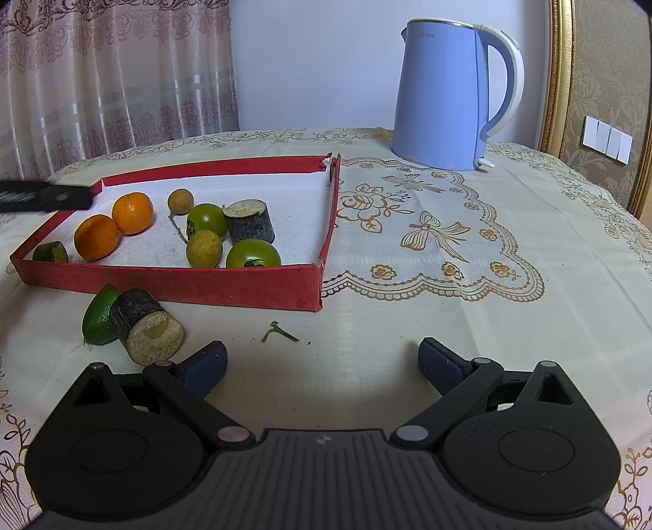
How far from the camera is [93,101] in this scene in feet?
2.291

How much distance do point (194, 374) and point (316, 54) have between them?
1.196 meters

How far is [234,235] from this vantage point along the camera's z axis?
0.716 ft

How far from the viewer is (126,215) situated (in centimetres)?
23.8

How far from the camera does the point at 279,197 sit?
30.3cm

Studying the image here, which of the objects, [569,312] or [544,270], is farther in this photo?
[544,270]

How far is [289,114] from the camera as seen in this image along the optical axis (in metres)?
1.138

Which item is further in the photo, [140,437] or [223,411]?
[223,411]

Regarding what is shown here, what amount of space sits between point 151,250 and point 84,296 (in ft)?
0.242

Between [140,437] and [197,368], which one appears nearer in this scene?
[140,437]

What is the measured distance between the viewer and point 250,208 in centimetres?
22.4

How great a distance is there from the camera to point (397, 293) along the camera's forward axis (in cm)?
19.4

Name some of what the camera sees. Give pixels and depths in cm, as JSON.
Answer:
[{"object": "dark cut cylinder", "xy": [147, 327], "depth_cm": 13.1}, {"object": "red tray", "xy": [171, 281], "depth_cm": 16.7}, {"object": "worktop", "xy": [407, 294], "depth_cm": 19.3}, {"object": "green fruit", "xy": [98, 315], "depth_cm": 14.4}]

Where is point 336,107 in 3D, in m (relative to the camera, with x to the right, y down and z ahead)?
(0.051, -0.621, 1.044)

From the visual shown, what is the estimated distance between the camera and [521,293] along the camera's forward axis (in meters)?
0.190

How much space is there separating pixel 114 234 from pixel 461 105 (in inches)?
17.57

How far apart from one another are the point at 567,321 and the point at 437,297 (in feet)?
0.342

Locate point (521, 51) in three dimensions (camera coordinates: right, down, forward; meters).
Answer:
(0.598, -0.663, 0.587)
